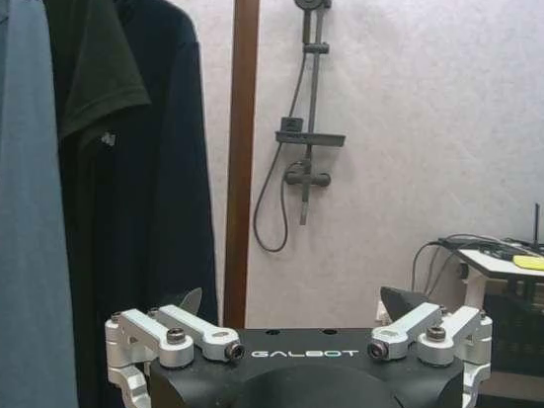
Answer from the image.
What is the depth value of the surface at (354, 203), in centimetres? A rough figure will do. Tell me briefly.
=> The surface at (354, 203) lies at roughly 160 centimetres from the camera.
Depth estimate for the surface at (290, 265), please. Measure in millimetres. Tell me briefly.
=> The surface at (290, 265) sits 1661 millimetres from the camera.
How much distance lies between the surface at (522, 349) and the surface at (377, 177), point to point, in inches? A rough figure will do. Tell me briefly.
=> A string stretched from the surface at (522, 349) to the surface at (377, 177) would measure 32 inches.
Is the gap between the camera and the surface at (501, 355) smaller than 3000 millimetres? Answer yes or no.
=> yes
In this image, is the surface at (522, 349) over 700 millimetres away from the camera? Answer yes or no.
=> yes
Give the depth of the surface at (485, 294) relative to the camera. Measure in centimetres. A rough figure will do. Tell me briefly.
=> From the viewpoint of this photo, the surface at (485, 294) is 135 centimetres away.
